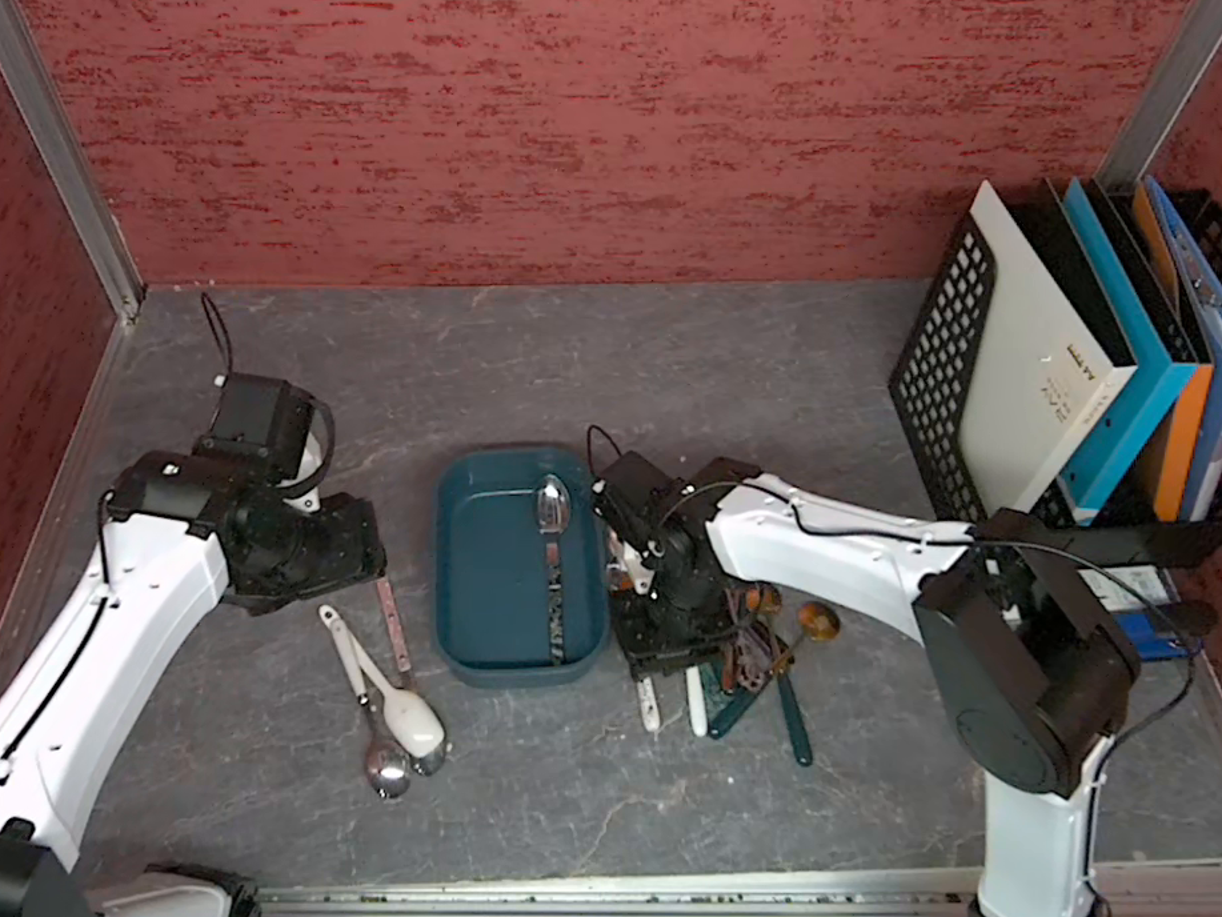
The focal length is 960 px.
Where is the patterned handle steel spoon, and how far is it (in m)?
(552, 504), 1.005 m
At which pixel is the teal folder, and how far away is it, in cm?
(1157, 384), 77.8 cm
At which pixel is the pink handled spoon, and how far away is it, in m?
(389, 767), 0.863 m
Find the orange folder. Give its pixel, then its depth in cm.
(1165, 467), 87.2 cm
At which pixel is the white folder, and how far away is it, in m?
(1042, 373), 0.829 m
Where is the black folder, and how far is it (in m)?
(1040, 200), 0.889 m
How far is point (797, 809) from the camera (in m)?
0.841
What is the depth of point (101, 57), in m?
1.017
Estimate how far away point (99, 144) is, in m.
1.098
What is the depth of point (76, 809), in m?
0.442
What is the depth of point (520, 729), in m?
0.881
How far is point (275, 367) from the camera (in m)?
1.156
